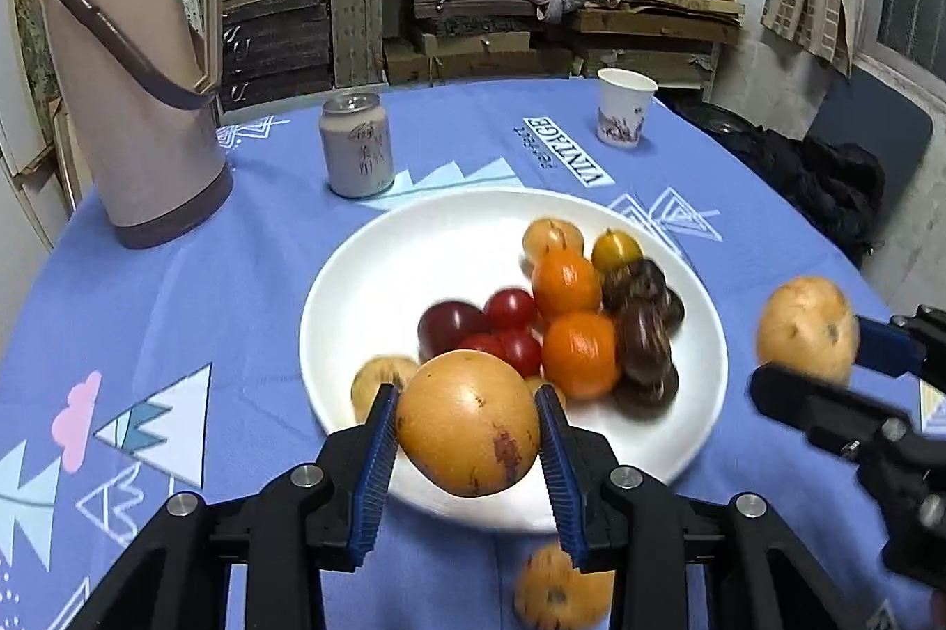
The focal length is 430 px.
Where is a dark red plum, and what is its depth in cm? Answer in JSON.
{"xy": [448, 325], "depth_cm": 22.9}
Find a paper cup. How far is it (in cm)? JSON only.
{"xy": [622, 106], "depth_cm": 44.0}
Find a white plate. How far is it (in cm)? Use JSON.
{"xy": [368, 293], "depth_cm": 28.3}
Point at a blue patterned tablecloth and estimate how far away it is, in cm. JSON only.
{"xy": [187, 301], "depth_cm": 29.9}
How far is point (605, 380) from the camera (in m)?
0.208
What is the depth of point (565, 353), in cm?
20.8
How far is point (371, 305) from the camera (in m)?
0.279
